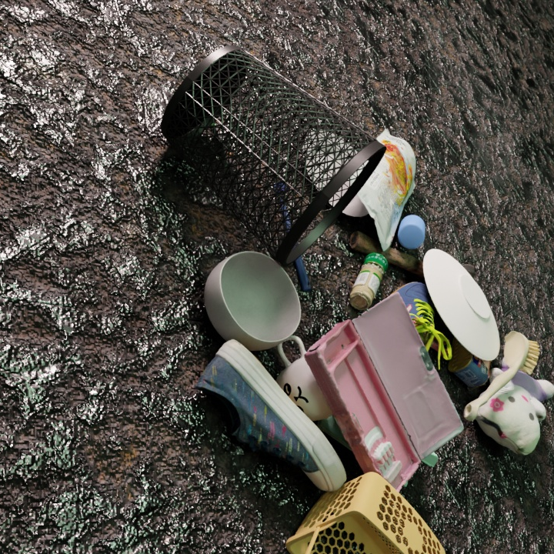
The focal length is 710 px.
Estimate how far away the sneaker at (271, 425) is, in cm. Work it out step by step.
Opposite edges: (218, 349), (340, 488)
Physical size parallel to the image plane ~ 23.1 cm
Size in pixels = sqrt((340 - 218)**2 + (488 - 349)**2) = 185 px
Distance = focal length * physical size / size in pixels = 710 * 23.1 / 185 = 88.7 cm
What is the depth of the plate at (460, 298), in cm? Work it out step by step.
Opposite edges: (428, 250), (495, 358)
Physical size parallel to the image plane ~ 23.1 cm
Size in pixels = sqrt((495 - 428)**2 + (358 - 250)**2) = 127 px
Distance = focal length * physical size / size in pixels = 710 * 23.1 / 127 = 129.1 cm
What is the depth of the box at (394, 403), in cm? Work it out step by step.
Opposite edges: (338, 324), (413, 475)
Physical size parallel to the image plane ~ 23.0 cm
Size in pixels = sqrt((413 - 338)**2 + (475 - 324)**2) = 169 px
Distance = focal length * physical size / size in pixels = 710 * 23.0 / 169 = 96.6 cm
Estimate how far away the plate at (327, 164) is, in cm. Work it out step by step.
Opposite edges: (332, 130), (332, 206)
Physical size parallel to the image plane ~ 13.3 cm
Size in pixels = 206 - 130 = 76 px
Distance = focal length * physical size / size in pixels = 710 * 13.3 / 76 = 124.2 cm
